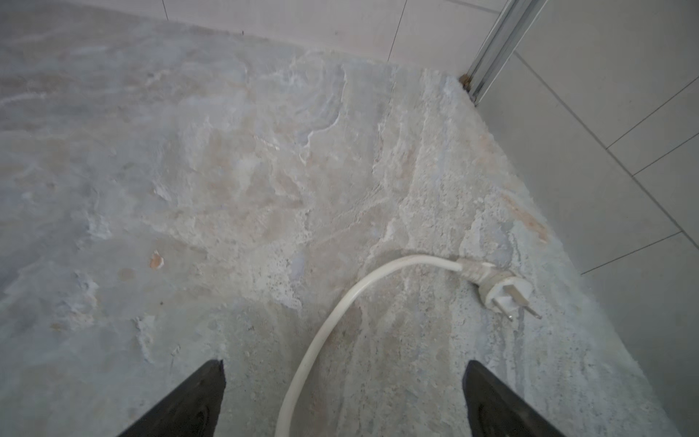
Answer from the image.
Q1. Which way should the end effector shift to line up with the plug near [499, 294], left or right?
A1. Right

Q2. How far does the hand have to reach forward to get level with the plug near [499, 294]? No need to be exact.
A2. 7 cm

